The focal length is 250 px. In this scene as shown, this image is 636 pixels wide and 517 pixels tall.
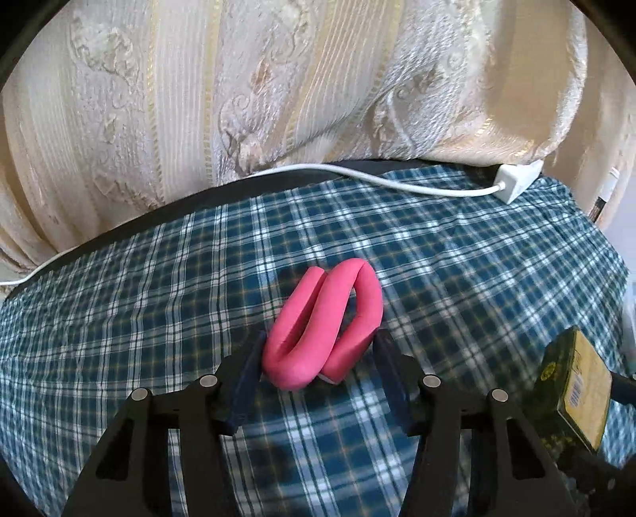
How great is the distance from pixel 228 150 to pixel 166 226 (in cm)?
10.5

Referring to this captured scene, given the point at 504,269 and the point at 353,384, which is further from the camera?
the point at 504,269

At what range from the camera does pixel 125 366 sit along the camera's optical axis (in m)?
0.127

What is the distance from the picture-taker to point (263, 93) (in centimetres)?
18.3

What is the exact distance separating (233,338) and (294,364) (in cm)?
6.5

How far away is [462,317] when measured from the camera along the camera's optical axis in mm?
145

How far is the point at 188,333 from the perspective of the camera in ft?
0.480

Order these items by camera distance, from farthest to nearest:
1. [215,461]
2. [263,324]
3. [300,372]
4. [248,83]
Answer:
[248,83] → [263,324] → [300,372] → [215,461]

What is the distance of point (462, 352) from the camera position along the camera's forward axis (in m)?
0.130

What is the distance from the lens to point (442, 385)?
7.1cm

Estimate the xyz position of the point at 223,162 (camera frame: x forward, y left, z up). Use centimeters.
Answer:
(23.4, 10.4, 11.6)

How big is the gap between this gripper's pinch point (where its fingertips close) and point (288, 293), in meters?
0.044

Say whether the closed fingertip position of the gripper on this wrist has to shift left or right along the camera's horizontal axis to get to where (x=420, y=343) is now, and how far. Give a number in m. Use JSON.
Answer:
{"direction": "right", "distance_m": 0.063}

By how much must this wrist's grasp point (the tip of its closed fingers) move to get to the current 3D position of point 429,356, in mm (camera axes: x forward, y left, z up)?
(0, -67, -18)

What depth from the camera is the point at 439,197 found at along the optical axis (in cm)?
23.4

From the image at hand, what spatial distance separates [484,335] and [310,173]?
234 millimetres

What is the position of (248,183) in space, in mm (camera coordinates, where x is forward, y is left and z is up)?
(258, 81, 98)

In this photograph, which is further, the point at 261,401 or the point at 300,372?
the point at 261,401

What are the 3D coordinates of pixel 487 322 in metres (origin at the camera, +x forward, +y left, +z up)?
(0.140, -0.119, -0.038)

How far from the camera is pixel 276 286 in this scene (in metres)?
0.169

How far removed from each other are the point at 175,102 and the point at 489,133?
0.371m

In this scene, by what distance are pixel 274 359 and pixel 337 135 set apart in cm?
23.6

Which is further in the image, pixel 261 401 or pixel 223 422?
pixel 261 401

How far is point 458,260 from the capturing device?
0.178 meters

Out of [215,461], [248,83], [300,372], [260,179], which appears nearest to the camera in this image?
[215,461]

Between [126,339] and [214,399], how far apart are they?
0.138m

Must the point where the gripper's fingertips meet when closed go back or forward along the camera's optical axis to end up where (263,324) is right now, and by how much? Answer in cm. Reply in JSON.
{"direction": "forward", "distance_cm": 2.0}
